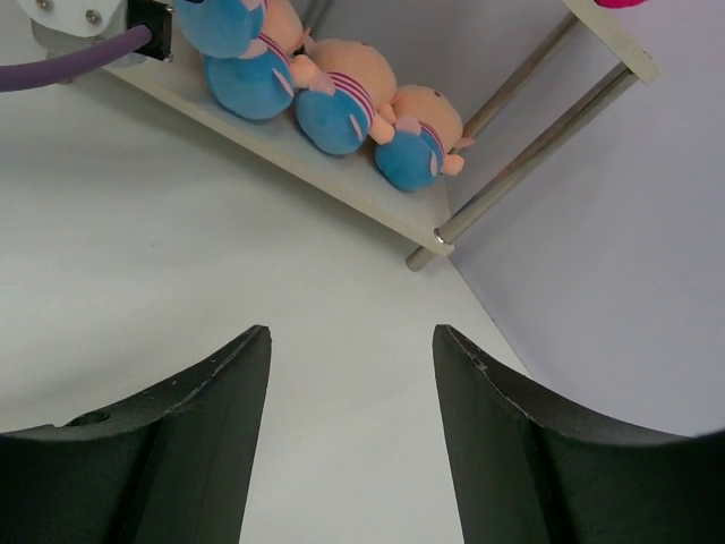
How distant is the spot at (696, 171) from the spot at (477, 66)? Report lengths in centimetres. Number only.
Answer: 31.8
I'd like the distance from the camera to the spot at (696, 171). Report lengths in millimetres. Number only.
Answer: 498
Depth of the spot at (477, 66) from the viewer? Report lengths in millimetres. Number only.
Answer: 644
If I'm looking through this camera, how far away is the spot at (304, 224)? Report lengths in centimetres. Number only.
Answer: 54.1
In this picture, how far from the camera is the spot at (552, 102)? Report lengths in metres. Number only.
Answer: 0.586
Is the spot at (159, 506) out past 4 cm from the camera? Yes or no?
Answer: Yes.
